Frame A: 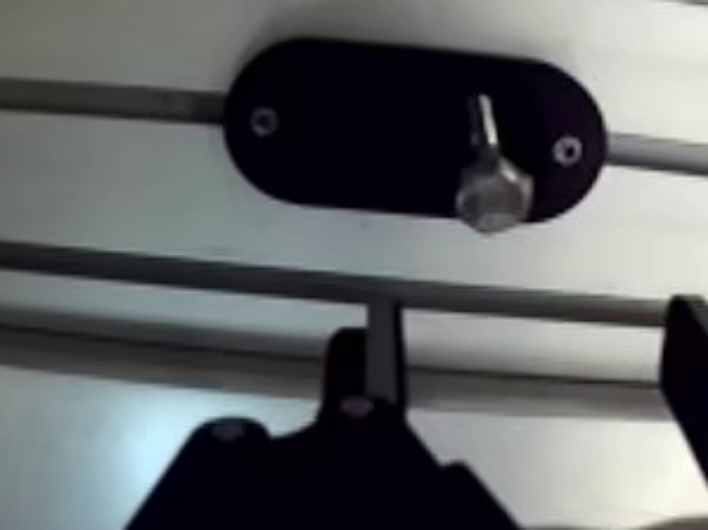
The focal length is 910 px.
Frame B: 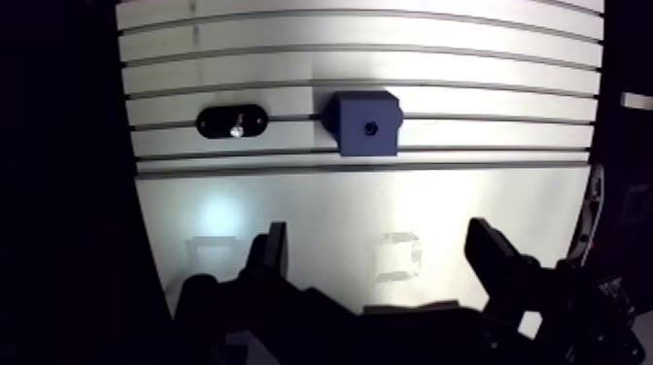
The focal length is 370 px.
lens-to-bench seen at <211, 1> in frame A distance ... 23.7 centimeters
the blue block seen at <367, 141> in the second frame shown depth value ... 46.7 centimeters
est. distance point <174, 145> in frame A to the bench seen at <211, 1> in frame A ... 4.2 centimeters
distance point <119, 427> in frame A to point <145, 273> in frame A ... 4.8 centimeters
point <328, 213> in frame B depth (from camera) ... 57.1 centimeters
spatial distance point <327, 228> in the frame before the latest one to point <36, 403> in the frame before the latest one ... 10.6 centimeters
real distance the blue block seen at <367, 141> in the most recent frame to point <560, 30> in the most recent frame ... 38.4 centimeters
